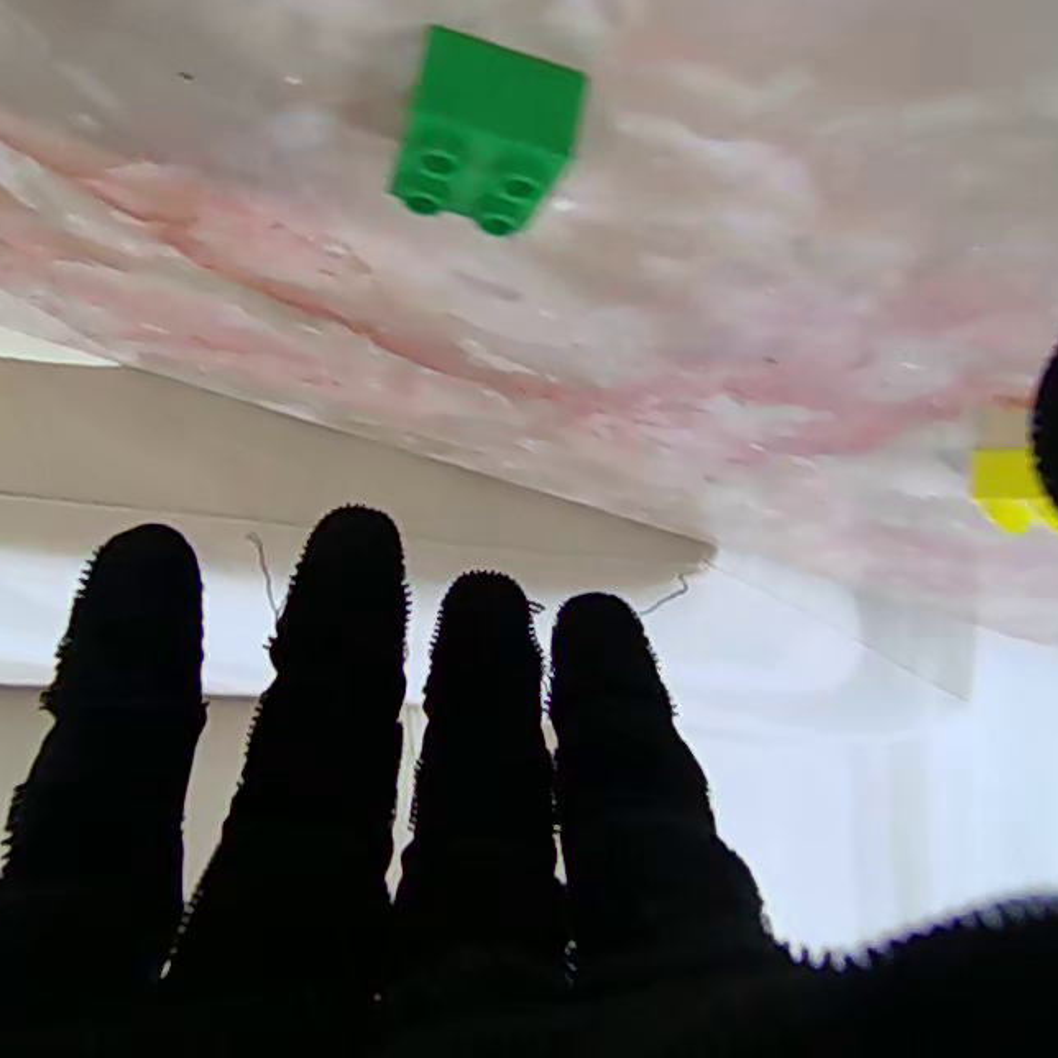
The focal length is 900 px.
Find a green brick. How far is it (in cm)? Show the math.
Location: (495, 99)
Opposite edges: (464, 214), (513, 52)
Size in the image = sqrt((513 - 464)^2 + (214 - 52)^2) = 169 px
Actual size ≈ 3.2 cm
Depth = focal length * actual size / size in the image = 900 * 3.2 / 169 = 17.0 cm
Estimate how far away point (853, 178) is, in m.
0.19
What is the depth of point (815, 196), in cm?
19.7
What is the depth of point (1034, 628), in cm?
63.6
